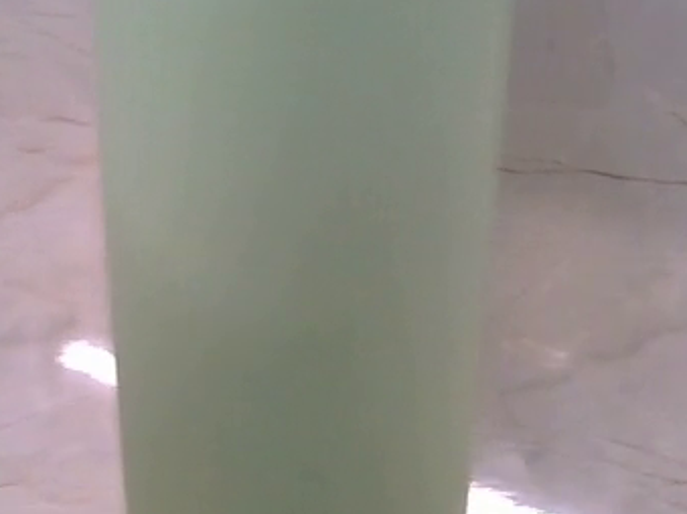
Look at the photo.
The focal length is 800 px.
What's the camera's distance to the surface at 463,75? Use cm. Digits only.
6.3
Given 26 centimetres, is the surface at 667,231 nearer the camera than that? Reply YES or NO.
YES
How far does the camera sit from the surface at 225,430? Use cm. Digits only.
6.4
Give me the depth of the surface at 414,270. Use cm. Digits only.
6.4
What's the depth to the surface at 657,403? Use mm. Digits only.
147
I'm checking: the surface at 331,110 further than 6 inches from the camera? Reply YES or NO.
NO
